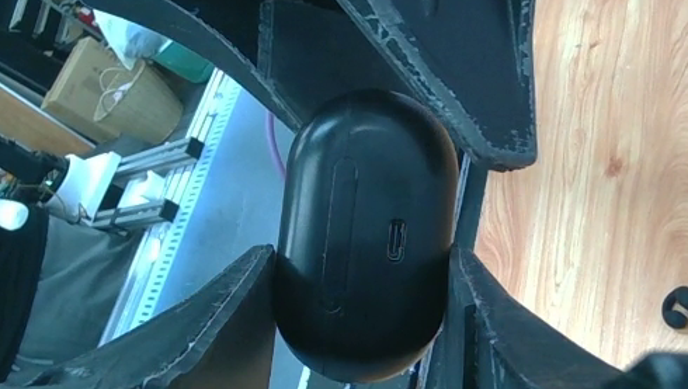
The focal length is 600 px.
estimated depth of point [34, 289] (mm): 964
Euclidean distance point [572, 204] to point [148, 93] (mm): 3326
distance camera to point [426, 228] (mm): 130
depth of point [148, 93] (mm): 3474
point [353, 73] camera distance (mm): 176
depth at point [87, 273] (mm): 996
line length point [308, 211] to point [426, 228] (mm): 26
